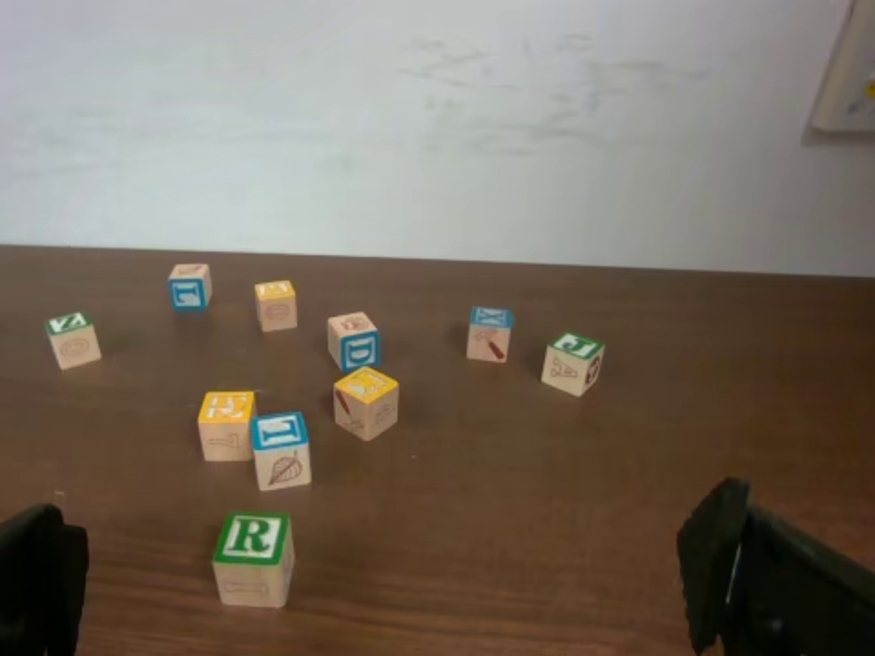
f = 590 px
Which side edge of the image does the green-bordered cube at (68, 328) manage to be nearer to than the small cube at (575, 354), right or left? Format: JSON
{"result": "left"}
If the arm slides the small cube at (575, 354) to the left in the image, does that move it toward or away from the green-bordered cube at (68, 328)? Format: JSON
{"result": "toward"}
